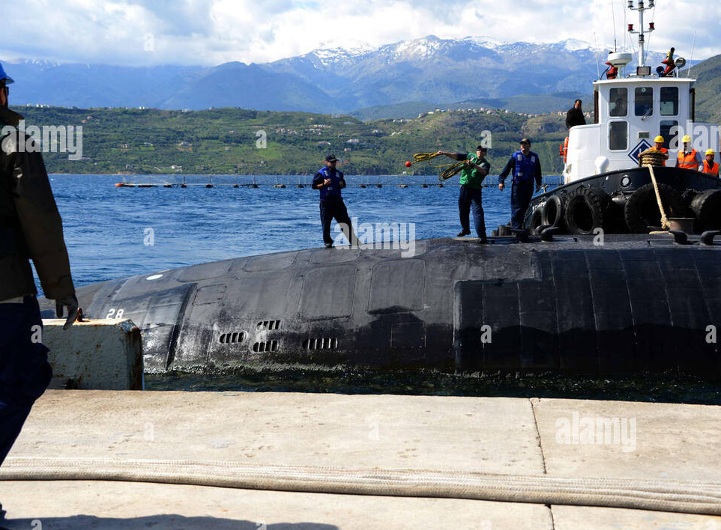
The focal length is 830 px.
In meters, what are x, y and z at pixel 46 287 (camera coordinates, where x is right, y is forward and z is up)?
(-1.83, 4.87, -0.13)

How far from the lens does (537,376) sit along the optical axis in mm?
12471

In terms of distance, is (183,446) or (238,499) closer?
(238,499)

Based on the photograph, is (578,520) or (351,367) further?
(351,367)

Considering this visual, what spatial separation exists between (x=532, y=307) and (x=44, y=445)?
8.15 meters

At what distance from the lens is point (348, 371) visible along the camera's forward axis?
43.7 feet

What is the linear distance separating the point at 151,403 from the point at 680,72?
19.2 metres

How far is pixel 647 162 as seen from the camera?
17.1 m

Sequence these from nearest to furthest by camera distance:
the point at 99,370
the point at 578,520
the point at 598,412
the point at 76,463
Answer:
the point at 578,520, the point at 76,463, the point at 598,412, the point at 99,370

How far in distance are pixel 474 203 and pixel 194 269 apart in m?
5.75

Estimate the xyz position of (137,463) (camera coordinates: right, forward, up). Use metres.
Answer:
(-1.58, 5.91, -1.41)

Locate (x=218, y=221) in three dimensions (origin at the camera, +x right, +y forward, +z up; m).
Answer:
(-11.45, 67.18, 3.47)

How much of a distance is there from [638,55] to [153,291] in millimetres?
16377

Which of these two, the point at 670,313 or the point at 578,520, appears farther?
the point at 670,313

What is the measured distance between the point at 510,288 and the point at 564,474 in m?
7.66

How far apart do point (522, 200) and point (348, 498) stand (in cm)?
1491

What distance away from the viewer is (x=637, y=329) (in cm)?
1237

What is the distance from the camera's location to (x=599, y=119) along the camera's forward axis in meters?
22.3

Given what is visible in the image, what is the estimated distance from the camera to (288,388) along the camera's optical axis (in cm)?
1328

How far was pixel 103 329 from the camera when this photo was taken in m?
9.74

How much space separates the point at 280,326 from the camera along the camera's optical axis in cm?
1409

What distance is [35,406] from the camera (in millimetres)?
8184

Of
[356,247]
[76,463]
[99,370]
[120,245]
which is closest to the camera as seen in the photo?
[76,463]
